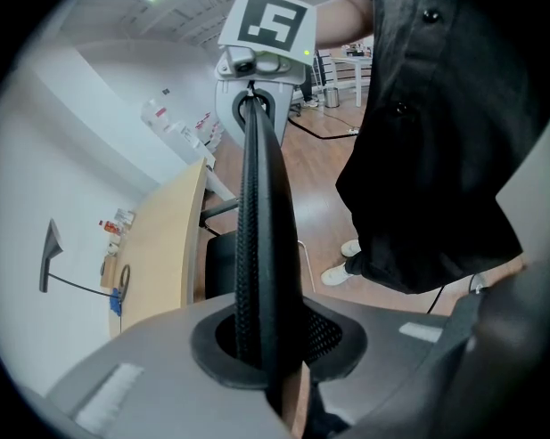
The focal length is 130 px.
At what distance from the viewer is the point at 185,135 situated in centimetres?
144.6

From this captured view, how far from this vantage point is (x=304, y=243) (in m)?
1.049

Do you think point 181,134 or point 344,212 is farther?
point 181,134

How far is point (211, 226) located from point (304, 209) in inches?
40.60

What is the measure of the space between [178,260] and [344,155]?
63.53 inches

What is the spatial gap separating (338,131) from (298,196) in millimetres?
1125

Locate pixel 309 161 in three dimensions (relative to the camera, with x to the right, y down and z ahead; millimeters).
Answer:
(380, -636, 1374)

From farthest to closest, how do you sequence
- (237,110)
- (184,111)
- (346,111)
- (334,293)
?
(184,111) > (346,111) > (334,293) > (237,110)

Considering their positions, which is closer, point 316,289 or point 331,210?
point 316,289

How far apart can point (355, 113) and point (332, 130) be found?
0.646 m

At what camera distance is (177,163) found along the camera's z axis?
4.361ft

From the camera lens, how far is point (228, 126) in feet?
0.466

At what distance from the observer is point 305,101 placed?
1986 mm

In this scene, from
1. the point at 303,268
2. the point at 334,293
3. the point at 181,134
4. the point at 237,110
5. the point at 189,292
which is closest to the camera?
the point at 237,110

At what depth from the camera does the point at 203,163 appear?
58.5cm

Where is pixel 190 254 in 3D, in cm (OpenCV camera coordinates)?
(-28.3, 11.6, 39.4)

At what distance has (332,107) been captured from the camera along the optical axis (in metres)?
1.770

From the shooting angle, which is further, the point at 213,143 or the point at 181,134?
the point at 213,143

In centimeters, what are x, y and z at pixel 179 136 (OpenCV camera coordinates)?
(-124.4, -109.4, 136.5)

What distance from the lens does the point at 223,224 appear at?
4.580 feet

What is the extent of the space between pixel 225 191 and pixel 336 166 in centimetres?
109.4

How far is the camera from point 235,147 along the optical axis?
2.046 meters

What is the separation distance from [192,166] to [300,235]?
35.27 inches
